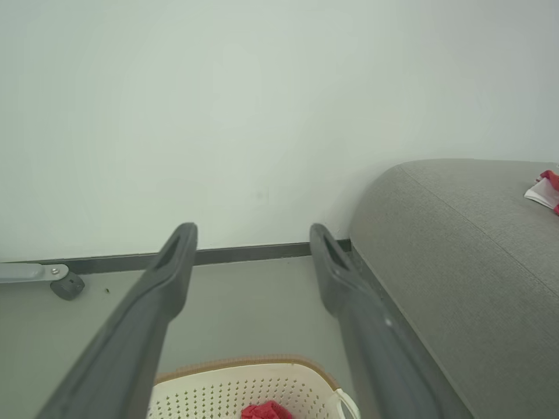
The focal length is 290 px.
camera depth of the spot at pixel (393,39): 55.8 centimeters
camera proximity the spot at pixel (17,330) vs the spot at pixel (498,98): the spot at pixel (17,330)
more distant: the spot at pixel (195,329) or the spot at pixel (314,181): the spot at pixel (314,181)
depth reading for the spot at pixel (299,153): 64.2 centimeters
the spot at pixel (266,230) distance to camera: 74.7 centimeters
